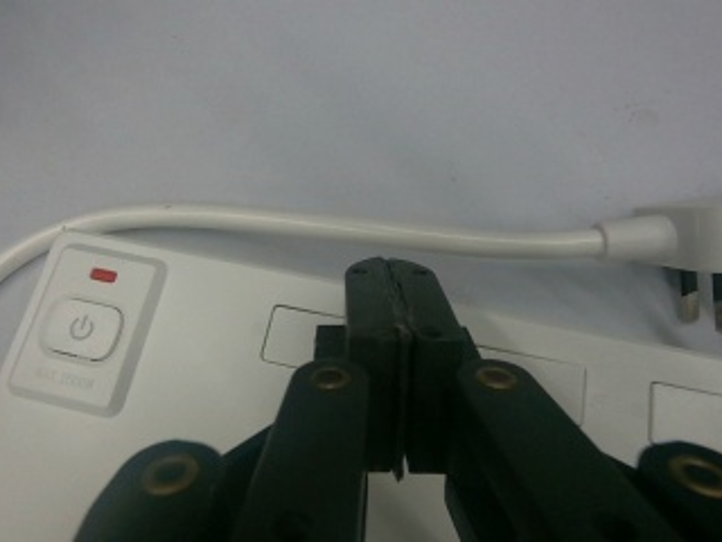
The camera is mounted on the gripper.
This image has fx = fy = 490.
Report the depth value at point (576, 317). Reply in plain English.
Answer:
The camera is separated from point (576, 317) by 14.2 cm.
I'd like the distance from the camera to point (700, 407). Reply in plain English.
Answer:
From the lens, point (700, 407) is about 11.0 cm away.
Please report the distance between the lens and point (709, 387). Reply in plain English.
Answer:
Point (709, 387) has a depth from the camera of 11.1 cm.
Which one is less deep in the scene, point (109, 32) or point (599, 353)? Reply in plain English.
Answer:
Checking point (109, 32) against point (599, 353), the one with less depth is point (599, 353).
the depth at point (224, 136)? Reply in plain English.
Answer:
The estimated depth of point (224, 136) from the camera is 16.1 cm.
